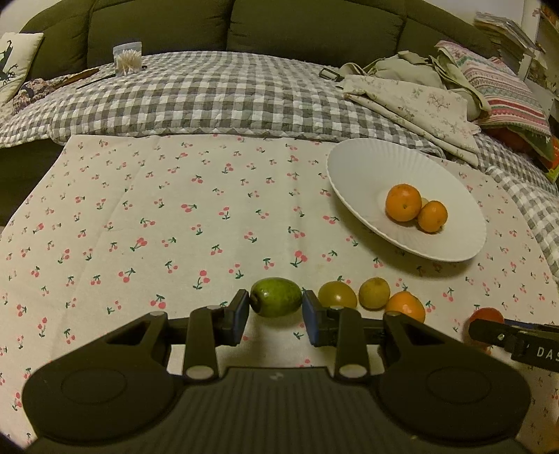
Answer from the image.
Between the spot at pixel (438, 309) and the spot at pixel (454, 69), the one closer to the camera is the spot at pixel (438, 309).
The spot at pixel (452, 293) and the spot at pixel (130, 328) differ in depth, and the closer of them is the spot at pixel (130, 328).
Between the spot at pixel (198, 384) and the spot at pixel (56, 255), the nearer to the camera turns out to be the spot at pixel (198, 384).
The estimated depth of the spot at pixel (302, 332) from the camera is 18.6 cm.
